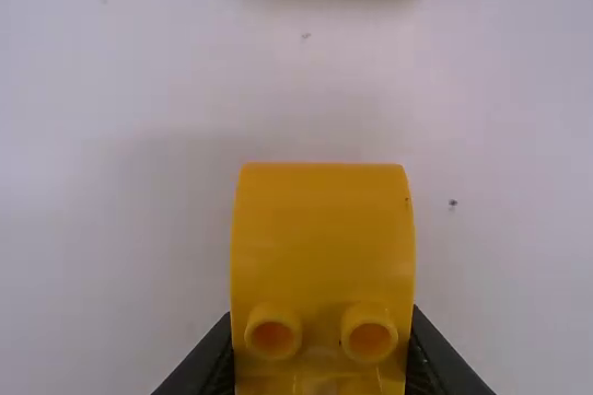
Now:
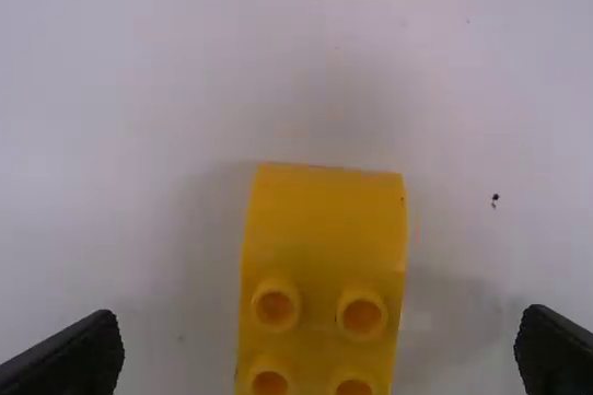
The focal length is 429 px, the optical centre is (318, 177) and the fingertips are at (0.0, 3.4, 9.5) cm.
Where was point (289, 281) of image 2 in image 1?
[287, 307]
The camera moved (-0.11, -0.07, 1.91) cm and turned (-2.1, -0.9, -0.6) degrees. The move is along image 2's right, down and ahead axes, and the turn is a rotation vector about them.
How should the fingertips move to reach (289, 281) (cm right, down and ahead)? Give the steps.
In image 1: (287, 307)
Lens distortion: small
Corrected for the turn = (287, 307) rotated by (2.1, 0.9, 0.6) degrees = (293, 290)
Shift in y = 290 − 281 = 9 px, too small to triangulate
Depth by eye ≈ 7.9 cm
Right of the camera = (x − centre x) × depth ÷ focal length = (289 − 318) × 7.9 ÷ 429 = -0.5 cm
Down from the camera = (y − centre y) × depth ÷ focal length = (281 − 177) × 7.9 ÷ 429 = 1.9 cm
From the fingertips = (right, down, depth) − fingertips = (-0.5, 1.9, 7.9) − (0.0, 3.4, 9.5) = (-0.5, -1.5, -1.6) cm
Would the fingertips close on that exact spot? no
